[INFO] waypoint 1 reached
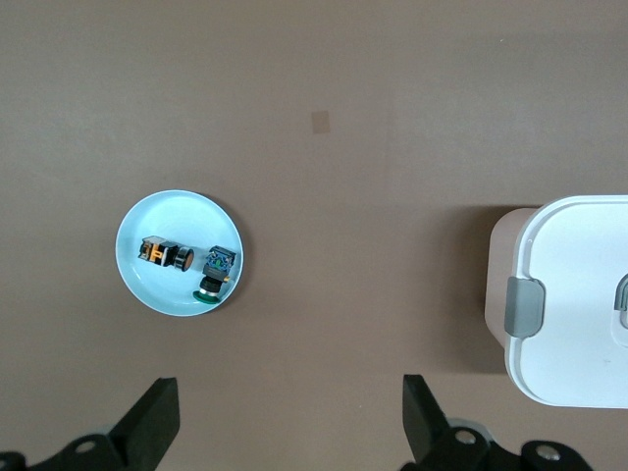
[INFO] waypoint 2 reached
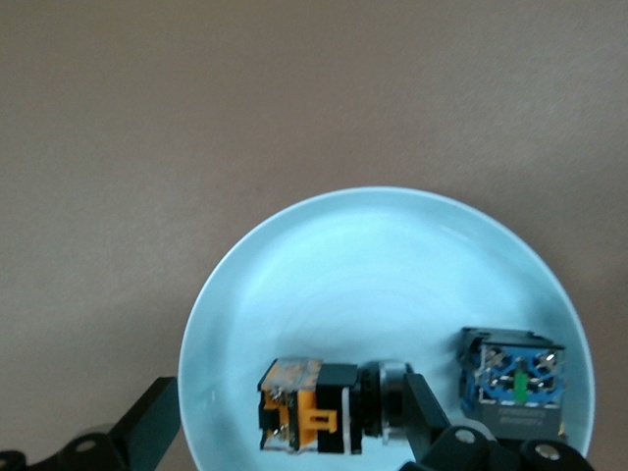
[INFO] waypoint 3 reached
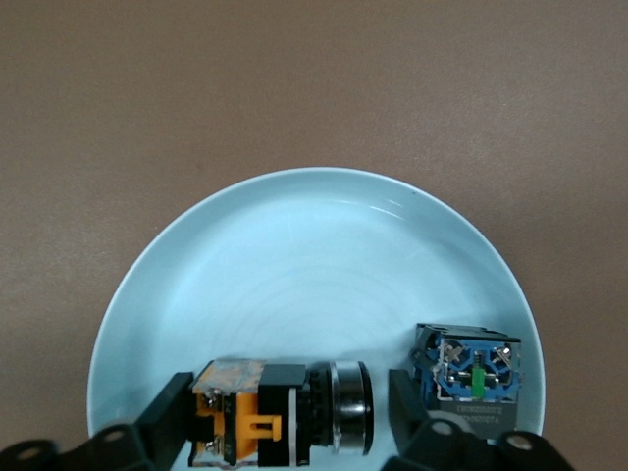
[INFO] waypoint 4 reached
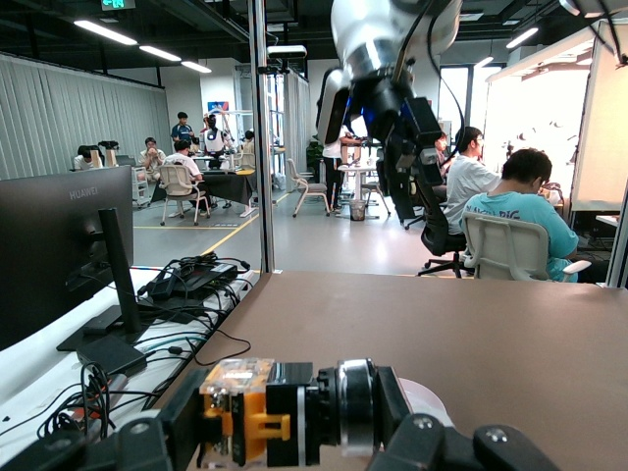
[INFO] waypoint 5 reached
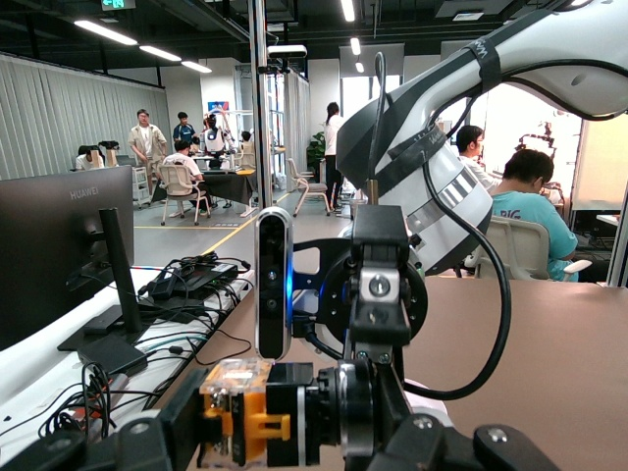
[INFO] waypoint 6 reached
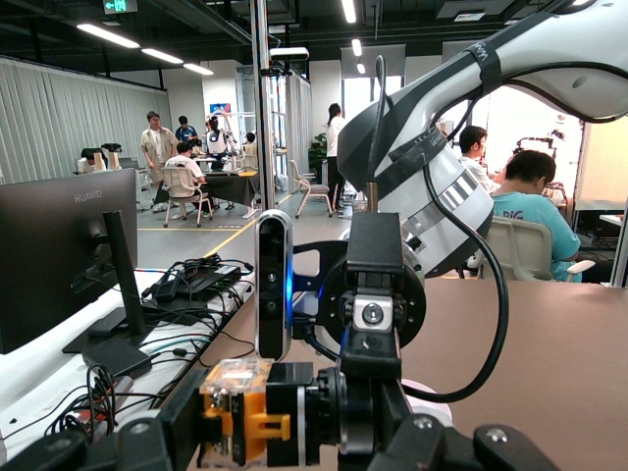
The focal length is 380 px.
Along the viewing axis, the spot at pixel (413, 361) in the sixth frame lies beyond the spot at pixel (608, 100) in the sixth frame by 20.4 inches.
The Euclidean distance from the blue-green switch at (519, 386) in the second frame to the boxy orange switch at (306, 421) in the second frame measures 3.5 inches.
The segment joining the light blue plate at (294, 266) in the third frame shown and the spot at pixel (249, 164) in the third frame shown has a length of 2.0 inches.
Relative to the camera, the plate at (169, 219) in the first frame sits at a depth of 21.8 inches.
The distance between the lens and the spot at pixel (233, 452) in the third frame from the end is 5.1 inches.
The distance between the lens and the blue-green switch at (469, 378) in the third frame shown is 5.7 inches.
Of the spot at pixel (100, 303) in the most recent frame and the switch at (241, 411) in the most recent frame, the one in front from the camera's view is the switch at (241, 411) in the most recent frame.
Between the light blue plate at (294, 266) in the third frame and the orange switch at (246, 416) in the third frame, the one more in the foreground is the orange switch.
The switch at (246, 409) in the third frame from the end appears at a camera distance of 5.2 inches.
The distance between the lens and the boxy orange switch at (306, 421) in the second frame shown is 6.1 inches.
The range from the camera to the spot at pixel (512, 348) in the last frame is 36.5 inches.
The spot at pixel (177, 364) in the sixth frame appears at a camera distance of 34.2 inches.
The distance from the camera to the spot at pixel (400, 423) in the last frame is 4.5 inches.
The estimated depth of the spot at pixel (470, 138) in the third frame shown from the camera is 7.1 inches.
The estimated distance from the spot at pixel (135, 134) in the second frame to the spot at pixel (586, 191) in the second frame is 8.9 inches.
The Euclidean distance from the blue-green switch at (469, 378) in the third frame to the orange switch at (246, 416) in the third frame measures 3.4 inches.
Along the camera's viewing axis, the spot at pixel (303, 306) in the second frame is 7.5 inches out.
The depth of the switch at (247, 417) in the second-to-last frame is 5.2 inches.
